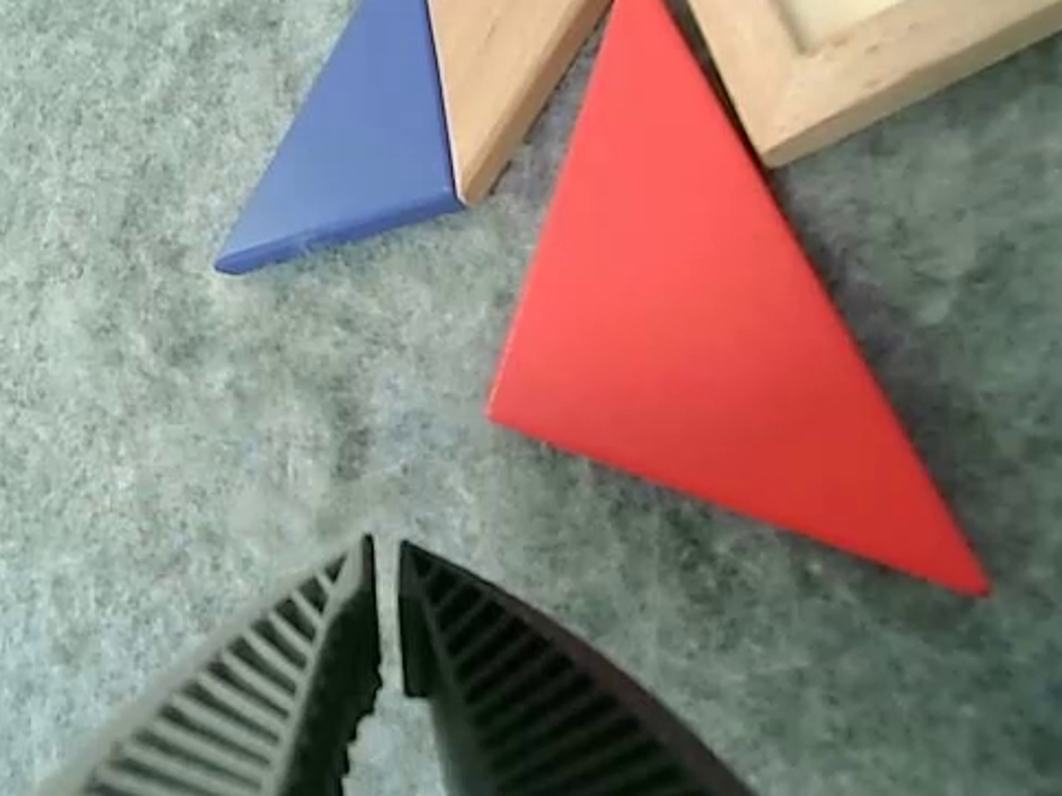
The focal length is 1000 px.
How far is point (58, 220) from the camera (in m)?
0.166
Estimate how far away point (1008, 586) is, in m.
0.113
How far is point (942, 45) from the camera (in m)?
0.110
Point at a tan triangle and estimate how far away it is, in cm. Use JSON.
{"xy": [511, 23], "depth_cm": 13.1}
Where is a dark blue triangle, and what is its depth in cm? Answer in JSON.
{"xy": [361, 166], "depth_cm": 13.8}
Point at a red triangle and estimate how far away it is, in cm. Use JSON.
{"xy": [678, 352], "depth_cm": 11.9}
